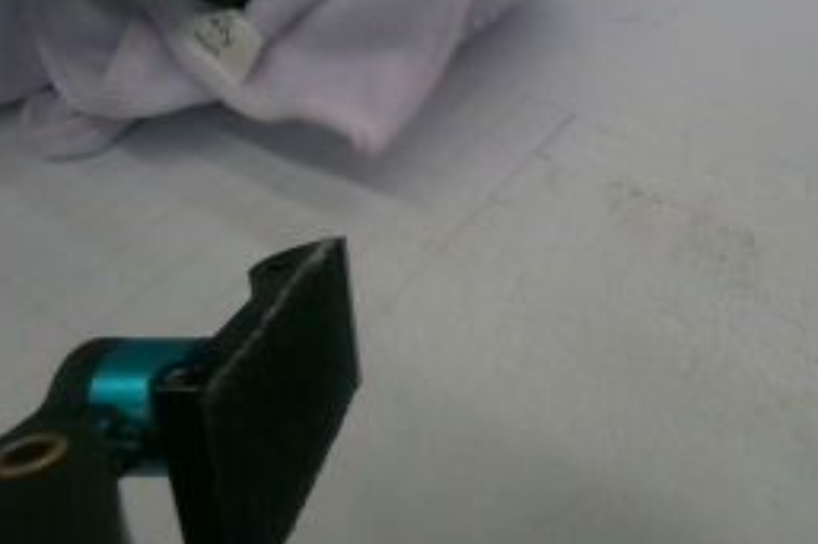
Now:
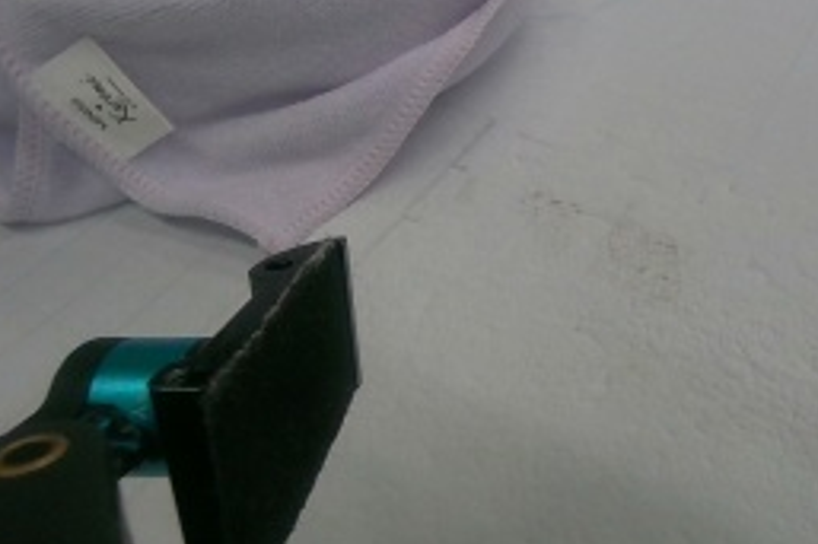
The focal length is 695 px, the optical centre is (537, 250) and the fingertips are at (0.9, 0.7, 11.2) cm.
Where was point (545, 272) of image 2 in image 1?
[629, 256]
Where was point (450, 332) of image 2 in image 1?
[540, 308]
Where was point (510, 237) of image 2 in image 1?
[595, 222]
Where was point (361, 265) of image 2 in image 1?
[452, 243]
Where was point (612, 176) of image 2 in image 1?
[690, 170]
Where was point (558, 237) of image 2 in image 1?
[641, 224]
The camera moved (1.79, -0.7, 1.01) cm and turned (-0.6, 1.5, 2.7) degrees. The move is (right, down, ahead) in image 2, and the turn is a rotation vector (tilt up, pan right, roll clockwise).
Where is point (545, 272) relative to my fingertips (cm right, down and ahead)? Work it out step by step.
Same point in image 1: (629, 256)
Lens distortion: small
Corrected for the turn = (629, 256) rotated by (0.6, -1.5, -2.7) degrees = (611, 245)
Parallax in x = 611 − 545 = 66 px
Pixels from centre = 611 − 537 = 74 px
Depth = (focal length × move right − pixels from centre × move ahead) ÷ parallax = (695 × 1.79 − 74 × 1.01) ÷ 66 = (1244.05 − 74.74) ÷ 66 = 1169.31 ÷ 66 = 17.7 cm
Right of the camera = (x − centre x) × depth ÷ focal length = (545 − 537) × 17.7 ÷ 695 = 0.2 cm
Down from the camera = (y − centre y) × depth ÷ focal length = (272 − 250) × 17.7 ÷ 695 = 0.6 cm
Offset = (right, down, depth) − fingertips = (0.2, 0.6, 17.7) − (0.9, 0.7, 11.2) = (-0.7, -0.1, 6.5) cm
Between the fingers? no
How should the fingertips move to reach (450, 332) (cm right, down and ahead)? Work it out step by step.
Same point in image 1: (540, 308)
Lens distortion: small
Corrected for the turn = (540, 308) rotated by (0.6, -1.5, -2.7) degrees = (524, 301)
Parallax in x = 524 − 450 = 74 px
Pixels from centre = 524 − 537 = -13 px
Depth = (focal length × move right − pixels from centre × move ahead) ÷ parallax = (695 × 1.79 − (-13) × 1.01) ÷ 74 = (1244.05 − (-13.13)) ÷ 74 = 1257.18 ÷ 74 = 17.0 cm
Right of the camera = (x − centre x) × depth ÷ focal length = (450 − 537) × 17.0 ÷ 695 = -2.1 cm
Down from the camera = (y − centre y) × depth ÷ focal length = (332 − 250) × 17.0 ÷ 695 = 2.0 cm
Offset = (right, down, depth) − fingertips = (-2.1, 2.0, 17.0) − (0.9, 0.7, 11.2) = (-3.0, 1.3, 5.8) cm
Between the fingers? no
